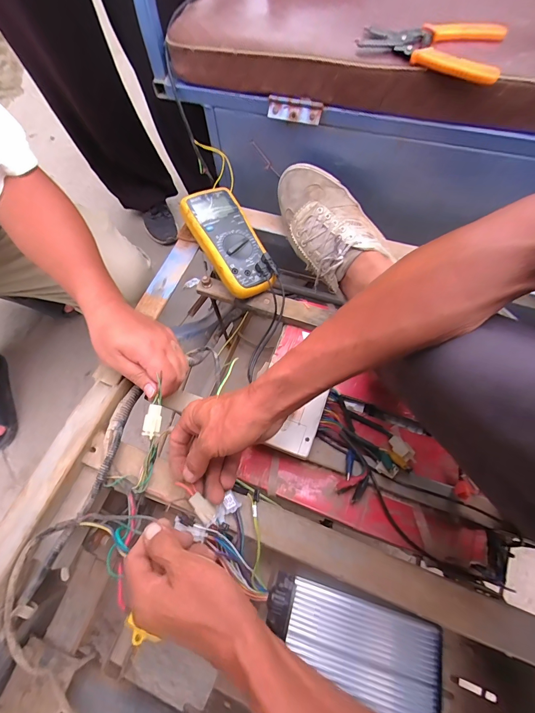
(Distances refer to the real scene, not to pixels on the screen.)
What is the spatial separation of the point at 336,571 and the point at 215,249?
0.427 meters

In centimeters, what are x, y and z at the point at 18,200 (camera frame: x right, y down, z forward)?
(-31.7, -19.9, 41.9)

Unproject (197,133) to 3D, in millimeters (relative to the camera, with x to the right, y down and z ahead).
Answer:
(-108, -347, 511)

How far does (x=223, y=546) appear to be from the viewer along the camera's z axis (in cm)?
35.6

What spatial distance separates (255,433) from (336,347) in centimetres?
11.4

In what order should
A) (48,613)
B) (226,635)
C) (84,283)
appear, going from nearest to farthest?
(226,635) → (84,283) → (48,613)

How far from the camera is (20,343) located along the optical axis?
93.1 centimetres

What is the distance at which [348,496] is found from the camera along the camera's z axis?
39.6 cm

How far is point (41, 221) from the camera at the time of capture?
422 mm

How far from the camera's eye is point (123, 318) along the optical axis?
39.4cm

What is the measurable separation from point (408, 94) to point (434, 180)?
0.116 m

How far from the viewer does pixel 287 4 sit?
0.449 meters

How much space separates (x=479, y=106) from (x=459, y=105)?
2.1 cm

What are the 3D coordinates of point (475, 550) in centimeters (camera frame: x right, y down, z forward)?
(22.4, 20.9, 35.5)

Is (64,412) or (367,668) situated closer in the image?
(367,668)

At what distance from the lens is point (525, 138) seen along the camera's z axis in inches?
15.05

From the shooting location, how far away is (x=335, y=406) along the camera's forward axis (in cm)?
43.2

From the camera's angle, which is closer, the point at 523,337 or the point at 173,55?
the point at 523,337

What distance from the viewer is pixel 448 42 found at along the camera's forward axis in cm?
35.7

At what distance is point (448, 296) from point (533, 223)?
0.069 m

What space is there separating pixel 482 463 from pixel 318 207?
1.219ft

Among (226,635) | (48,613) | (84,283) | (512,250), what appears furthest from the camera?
(48,613)

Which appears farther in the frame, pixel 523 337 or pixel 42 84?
pixel 42 84
